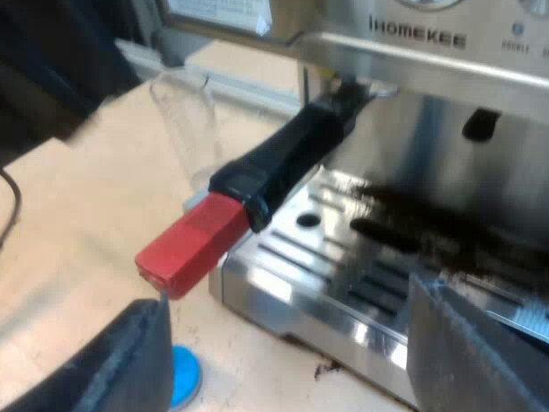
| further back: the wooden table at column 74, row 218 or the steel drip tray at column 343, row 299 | wooden table |
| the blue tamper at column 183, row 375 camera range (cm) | 38.5 |
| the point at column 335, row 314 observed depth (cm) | 35.8 |
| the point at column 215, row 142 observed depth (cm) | 52.0 |
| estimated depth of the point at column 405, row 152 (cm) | 39.0 |
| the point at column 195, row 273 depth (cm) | 25.0 |
